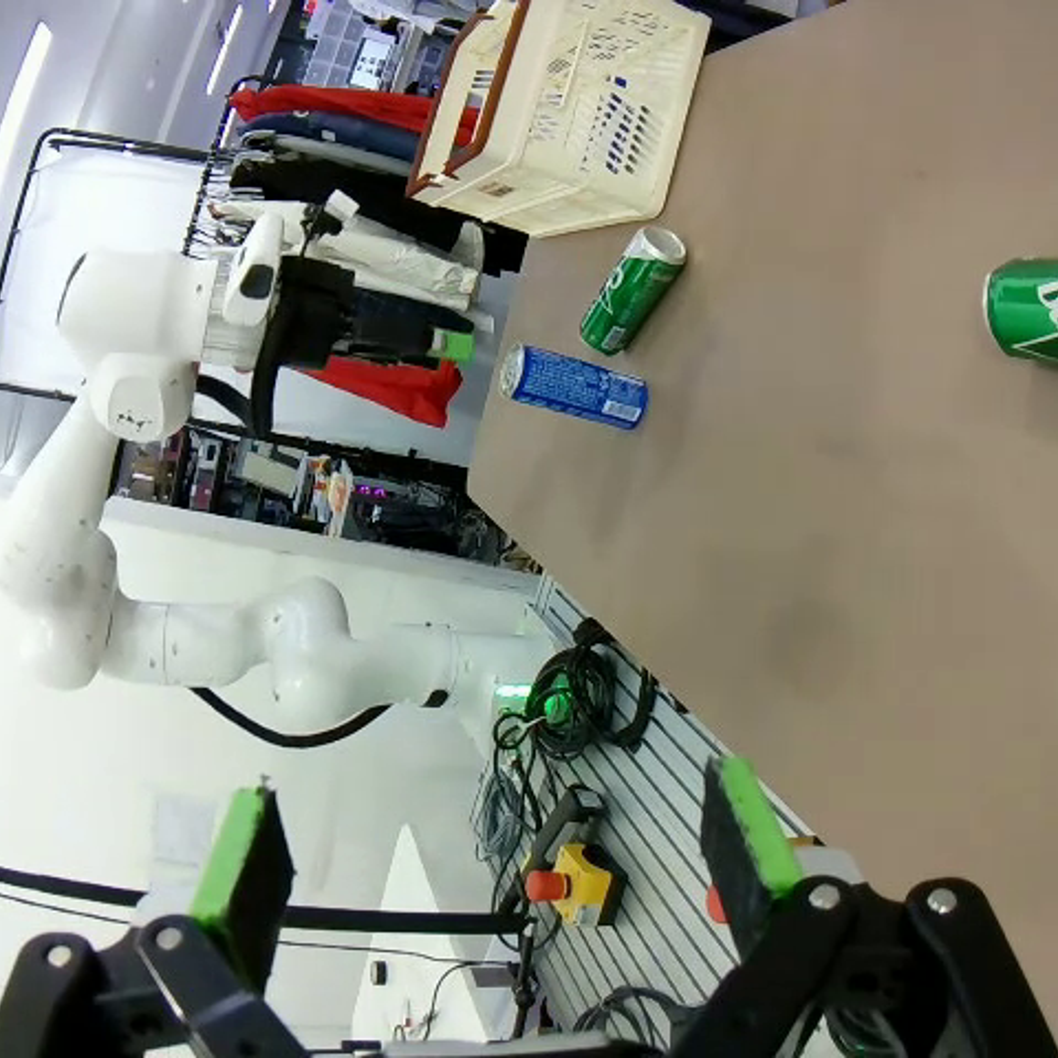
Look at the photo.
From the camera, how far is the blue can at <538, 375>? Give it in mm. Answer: 694 mm.
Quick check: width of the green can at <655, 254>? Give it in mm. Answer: 53 mm.
